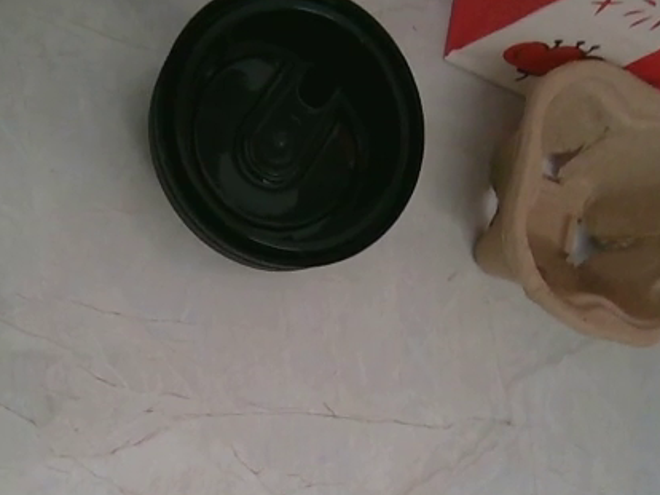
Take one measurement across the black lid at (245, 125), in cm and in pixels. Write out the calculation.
Real span ≈ 9.1 cm
Endpoints: (150, 125), (423, 125)
Span in the image = 423 - 150 = 273 px
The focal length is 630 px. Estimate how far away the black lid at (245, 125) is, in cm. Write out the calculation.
Depth = focal length * real span / span in the image = 630 * 9.1 / 273 = 21.0 cm
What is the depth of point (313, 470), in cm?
24.9
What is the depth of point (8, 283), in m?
0.20
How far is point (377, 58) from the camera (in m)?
0.21
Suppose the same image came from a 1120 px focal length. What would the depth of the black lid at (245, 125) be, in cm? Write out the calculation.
Depth = focal length * real span / span in the image = 1120 * 9.1 / 273 = 37.3 cm
